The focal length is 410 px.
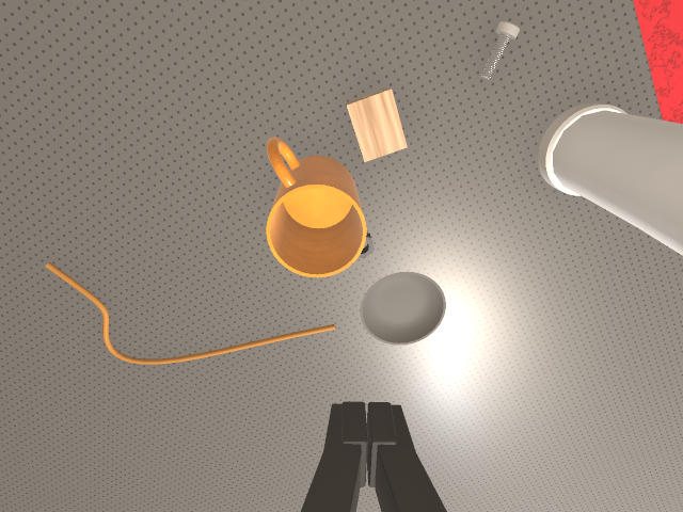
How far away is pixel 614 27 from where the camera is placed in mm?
377

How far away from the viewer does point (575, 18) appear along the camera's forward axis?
37.3cm

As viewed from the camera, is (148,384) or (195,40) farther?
(148,384)

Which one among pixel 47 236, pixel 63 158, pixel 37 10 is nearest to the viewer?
pixel 37 10

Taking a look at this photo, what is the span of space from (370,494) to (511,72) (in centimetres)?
61.4

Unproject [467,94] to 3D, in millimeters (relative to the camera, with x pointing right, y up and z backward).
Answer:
(123, 157, -397)

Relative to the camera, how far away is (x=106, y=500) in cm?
62.2

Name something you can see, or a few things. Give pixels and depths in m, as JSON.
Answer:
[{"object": "mug", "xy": [314, 216], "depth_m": 0.439}, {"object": "bolt", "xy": [501, 44], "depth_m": 0.368}, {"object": "block", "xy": [377, 124], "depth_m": 0.379}, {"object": "bowl", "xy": [402, 308], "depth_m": 0.493}]

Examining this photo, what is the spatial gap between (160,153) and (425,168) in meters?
0.268

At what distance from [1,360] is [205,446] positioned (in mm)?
278

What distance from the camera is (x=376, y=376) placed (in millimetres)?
541

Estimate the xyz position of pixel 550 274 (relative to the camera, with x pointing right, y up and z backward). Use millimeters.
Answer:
(248, -22, -486)

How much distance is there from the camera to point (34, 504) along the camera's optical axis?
2.027 feet

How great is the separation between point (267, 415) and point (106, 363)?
217 mm

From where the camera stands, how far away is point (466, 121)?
1.337ft

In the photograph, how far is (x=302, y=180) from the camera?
1.084ft

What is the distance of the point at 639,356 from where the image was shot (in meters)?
0.545

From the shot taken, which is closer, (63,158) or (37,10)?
(37,10)
